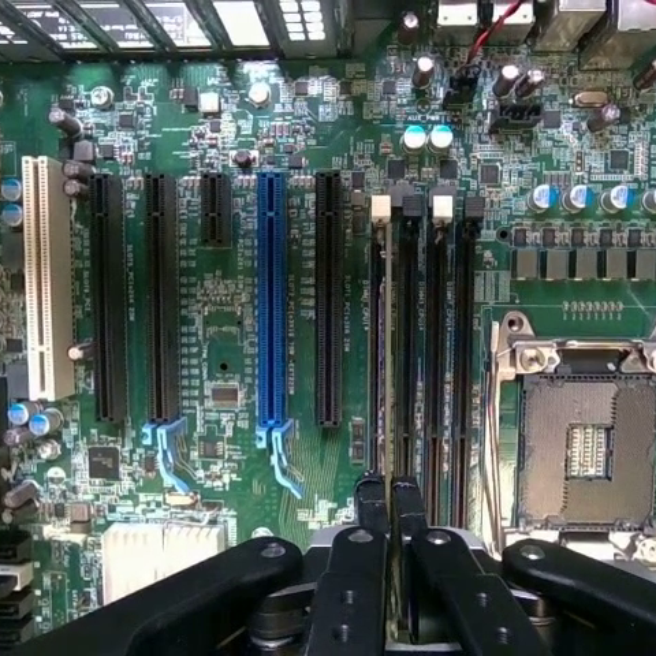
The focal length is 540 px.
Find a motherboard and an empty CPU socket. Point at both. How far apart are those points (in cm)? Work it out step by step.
Motherboard: pixel (233, 398), depth ≈ 20.3 cm
Empty CPU socket: pixel (591, 444), depth ≈ 19.7 cm
Gap across the image ≈ 13.4 cm
Depth gap = 20.3 - 19.7 = 0.6 cm
Total distance = sqrt(gap across the image^2 + depth gap^2) = sqrt(13.4^2 + 0.6^2) = 13.4 cm
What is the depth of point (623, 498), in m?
0.197
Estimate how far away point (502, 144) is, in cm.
19.3
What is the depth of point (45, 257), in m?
0.188
